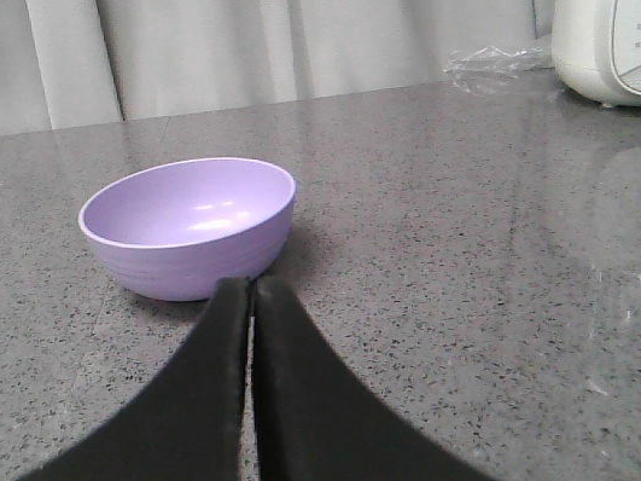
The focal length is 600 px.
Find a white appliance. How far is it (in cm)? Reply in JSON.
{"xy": [596, 22], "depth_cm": 56.7}
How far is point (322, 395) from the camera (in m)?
0.077
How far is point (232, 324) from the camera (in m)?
0.096
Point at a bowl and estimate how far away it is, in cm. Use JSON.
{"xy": [173, 227], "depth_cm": 42.2}
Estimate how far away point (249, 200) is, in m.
0.419
